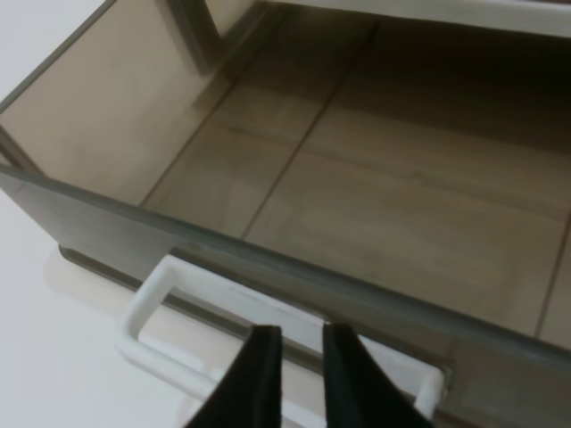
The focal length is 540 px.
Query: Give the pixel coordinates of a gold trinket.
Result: no gold trinket in this image
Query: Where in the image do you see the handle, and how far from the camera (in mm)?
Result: 153,291, 195 mm
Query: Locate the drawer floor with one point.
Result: 375,204
